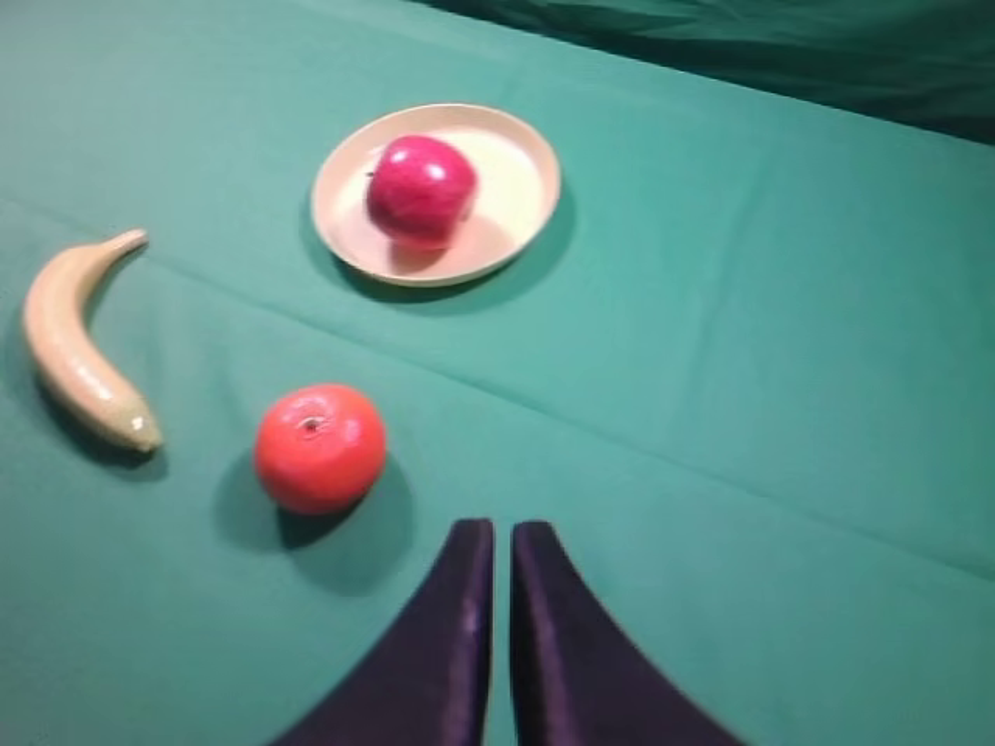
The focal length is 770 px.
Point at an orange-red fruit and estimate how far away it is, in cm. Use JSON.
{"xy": [319, 448], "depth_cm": 41.7}
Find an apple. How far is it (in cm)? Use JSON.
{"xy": [422, 187], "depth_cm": 50.3}
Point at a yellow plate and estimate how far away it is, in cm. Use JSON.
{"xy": [506, 218], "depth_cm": 57.7}
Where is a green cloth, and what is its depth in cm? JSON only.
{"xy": [747, 344], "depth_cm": 50.7}
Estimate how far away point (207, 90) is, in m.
0.689
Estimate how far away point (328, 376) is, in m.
0.513
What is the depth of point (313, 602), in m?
0.431
